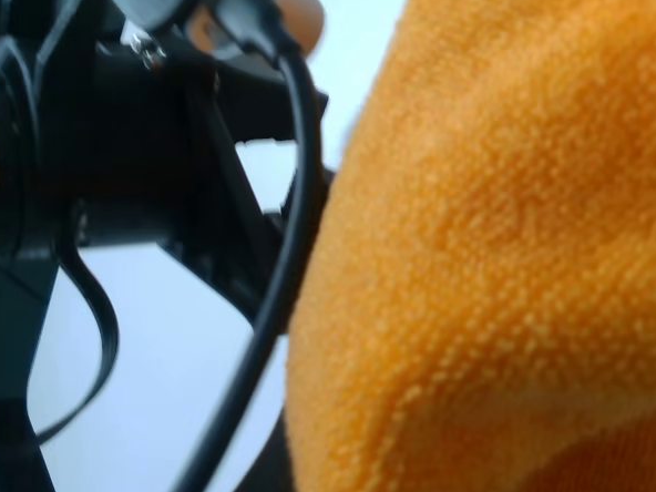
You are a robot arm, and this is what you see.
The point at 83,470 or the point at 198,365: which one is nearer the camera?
point at 198,365

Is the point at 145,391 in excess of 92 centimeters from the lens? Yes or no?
no

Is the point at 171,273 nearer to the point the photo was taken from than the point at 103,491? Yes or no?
yes

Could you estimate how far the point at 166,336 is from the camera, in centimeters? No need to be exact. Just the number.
37

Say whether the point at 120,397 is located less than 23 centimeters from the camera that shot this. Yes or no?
no

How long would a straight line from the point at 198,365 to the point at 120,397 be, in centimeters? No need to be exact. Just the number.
10

